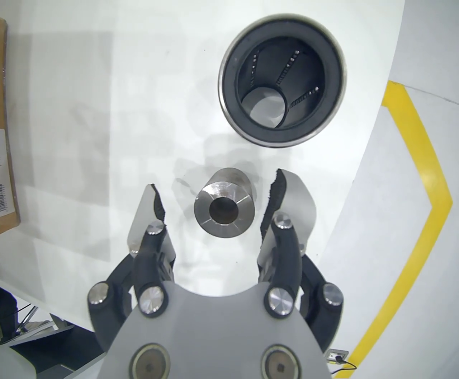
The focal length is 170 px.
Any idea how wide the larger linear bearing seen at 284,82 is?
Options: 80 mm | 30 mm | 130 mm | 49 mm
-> 49 mm
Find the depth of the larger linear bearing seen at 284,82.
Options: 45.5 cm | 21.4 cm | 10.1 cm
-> 10.1 cm
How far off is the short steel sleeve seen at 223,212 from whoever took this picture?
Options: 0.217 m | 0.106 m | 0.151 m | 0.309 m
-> 0.106 m
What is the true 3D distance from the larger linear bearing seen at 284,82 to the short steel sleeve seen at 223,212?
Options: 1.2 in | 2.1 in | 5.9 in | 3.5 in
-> 3.5 in
